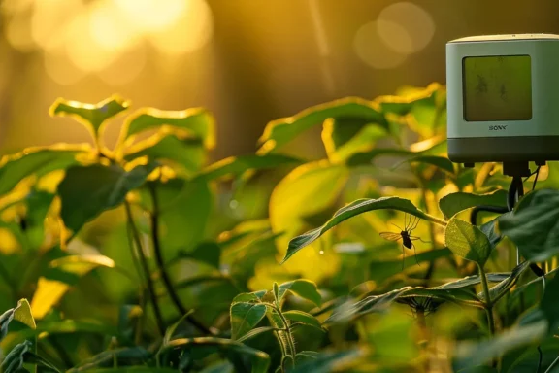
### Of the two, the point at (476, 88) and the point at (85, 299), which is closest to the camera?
the point at (476, 88)

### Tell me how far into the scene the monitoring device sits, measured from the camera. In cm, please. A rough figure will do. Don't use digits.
eighty-seven centimetres

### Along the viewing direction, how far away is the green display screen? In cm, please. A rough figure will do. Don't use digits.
eighty-seven centimetres

